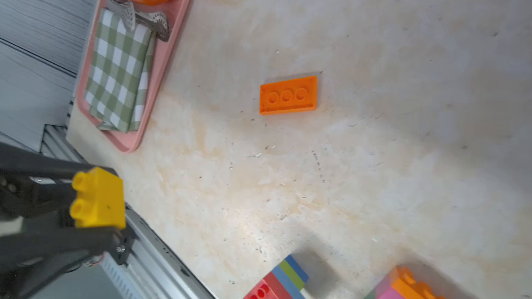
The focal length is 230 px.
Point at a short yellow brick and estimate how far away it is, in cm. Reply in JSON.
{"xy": [100, 198], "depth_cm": 11.9}
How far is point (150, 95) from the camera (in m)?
0.378
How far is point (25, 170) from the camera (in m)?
0.125
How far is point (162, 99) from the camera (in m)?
0.376
